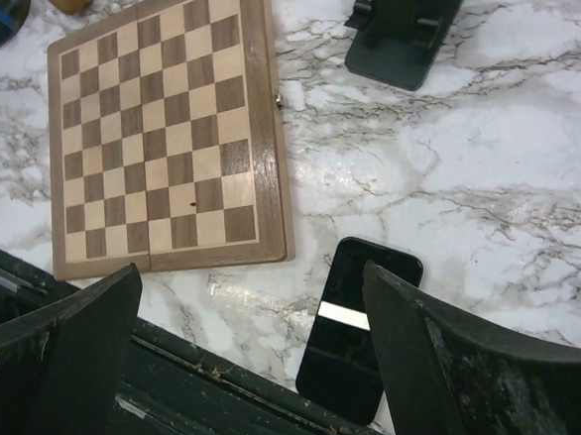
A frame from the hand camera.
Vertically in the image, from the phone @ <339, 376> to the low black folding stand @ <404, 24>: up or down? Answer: up
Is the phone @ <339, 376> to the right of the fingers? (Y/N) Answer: Y
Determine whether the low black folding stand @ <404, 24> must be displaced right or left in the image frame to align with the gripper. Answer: left
